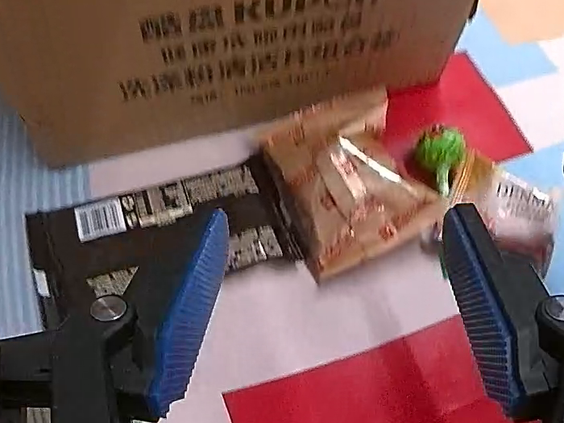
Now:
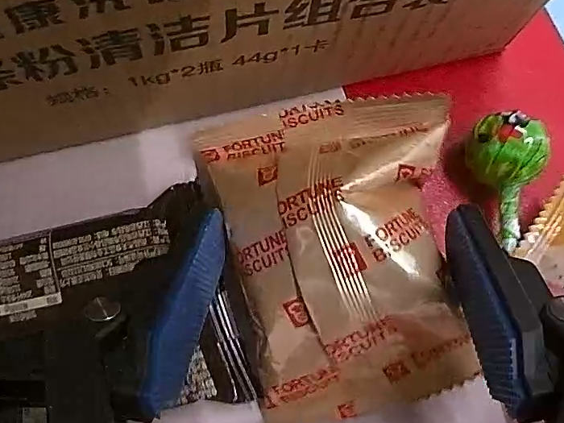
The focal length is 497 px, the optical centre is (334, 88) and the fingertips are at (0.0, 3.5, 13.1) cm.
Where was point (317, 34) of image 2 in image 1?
[327, 64]
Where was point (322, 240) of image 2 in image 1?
[335, 162]
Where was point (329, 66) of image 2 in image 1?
[334, 85]
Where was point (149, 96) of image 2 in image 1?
[241, 100]
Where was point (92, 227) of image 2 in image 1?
[209, 173]
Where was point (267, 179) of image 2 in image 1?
[299, 143]
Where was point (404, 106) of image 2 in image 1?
[372, 98]
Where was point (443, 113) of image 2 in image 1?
[384, 99]
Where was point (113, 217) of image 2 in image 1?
[221, 168]
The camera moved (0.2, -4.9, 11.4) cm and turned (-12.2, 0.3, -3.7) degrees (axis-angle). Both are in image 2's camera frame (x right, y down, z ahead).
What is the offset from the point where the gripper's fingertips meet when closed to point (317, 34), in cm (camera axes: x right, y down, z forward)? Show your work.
Same point in image 1: (327, 64)
Lens distortion: small
With the camera's turn undone = (327, 64) rotated by (12.2, -0.3, 3.7) degrees = (329, -45)
Disparity in y = -45 - 34 = -79 px
Pixels from centre = -45 - 88 = -133 px
Depth = (focal length * move down - pixels from centre * move ahead) / disparity = (497 * (-4.9) - (-133) * 11.4) / (-79) = (-2435.3 - (-1516.2)) / (-79) = -919.1 / (-79) = 11.6 cm
Right of the camera = (x - centre x) * depth / focal length = (317 - 334) * 11.6 / 497 = -0.4 cm
Down from the camera = (y - centre y) * depth / focal length = (34 - 88) * 11.6 / 497 = -1.3 cm
Offset = (right, down, depth) - fingertips = (-0.4, -1.3, 11.6) - (0.0, 3.5, 13.1) = (-0.4, -4.8, -1.5) cm
Would the fingertips close on that exact spot? no
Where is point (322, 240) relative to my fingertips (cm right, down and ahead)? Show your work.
Same point in image 1: (335, 162)
Lens distortion: small
With the camera's turn undone = (335, 162) rotated by (12.2, -0.3, 3.7) degrees = (331, 55)
Disparity in y = 55 - 240 = -185 px
Pixels from centre = 55 - 88 = -33 px
Depth = (focal length * move down - pixels from centre * move ahead) / disparity = (497 * (-4.9) - (-33) * 11.4) / (-185) = (-2435.3 - (-376.2)) / (-185) = -2059.1 / (-185) = 11.1 cm
Right of the camera = (x - centre x) * depth / focal length = (322 - 334) * 11.1 / 497 = -0.3 cm
Down from the camera = (y - centre y) * depth / focal length = (240 - 88) * 11.1 / 497 = 3.4 cm
Offset = (right, down, depth) - fingertips = (-0.3, 3.4, 11.1) - (0.0, 3.5, 13.1) = (-0.3, -0.1, -2.0) cm
Would the fingertips close on that exact spot? yes
